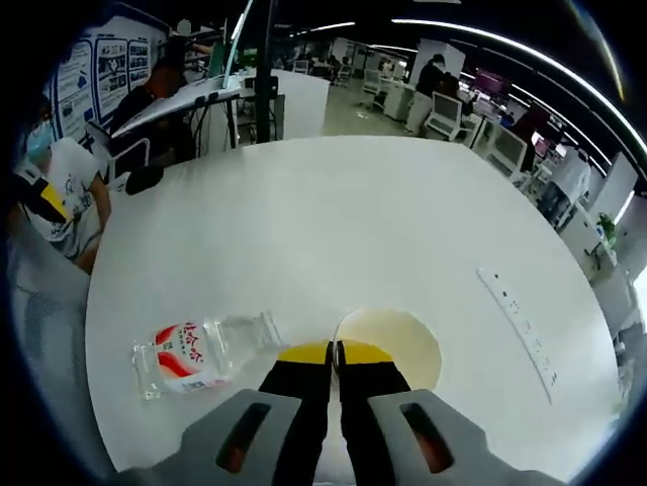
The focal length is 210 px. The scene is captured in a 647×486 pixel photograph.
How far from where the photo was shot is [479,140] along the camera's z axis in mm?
2411

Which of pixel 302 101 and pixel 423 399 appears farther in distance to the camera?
pixel 302 101

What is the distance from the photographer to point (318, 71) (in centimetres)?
392.3

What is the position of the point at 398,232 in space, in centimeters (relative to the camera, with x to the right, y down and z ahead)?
(9.5, -1.9, 29.7)

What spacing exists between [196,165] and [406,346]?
0.468 meters

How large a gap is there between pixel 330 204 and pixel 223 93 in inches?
10.61

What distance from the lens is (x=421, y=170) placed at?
0.447 m

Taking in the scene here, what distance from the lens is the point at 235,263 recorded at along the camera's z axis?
22.7cm

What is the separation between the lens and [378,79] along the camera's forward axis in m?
3.498

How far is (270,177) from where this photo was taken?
344mm

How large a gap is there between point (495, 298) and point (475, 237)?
12.3 cm

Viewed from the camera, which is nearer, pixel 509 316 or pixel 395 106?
pixel 509 316

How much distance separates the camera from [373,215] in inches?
12.34

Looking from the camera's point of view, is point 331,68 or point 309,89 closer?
point 309,89

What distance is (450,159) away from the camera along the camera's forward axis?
0.551 meters

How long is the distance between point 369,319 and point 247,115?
2.997 meters

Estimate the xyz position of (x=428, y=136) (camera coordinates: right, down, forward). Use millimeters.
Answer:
(1410, -1624, 2639)

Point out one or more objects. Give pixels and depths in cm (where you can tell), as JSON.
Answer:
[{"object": "cup", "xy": [399, 339], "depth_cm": 12.1}, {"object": "white power strip", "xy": [517, 316]}, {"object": "bottle", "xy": [197, 355], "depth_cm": 11.1}]
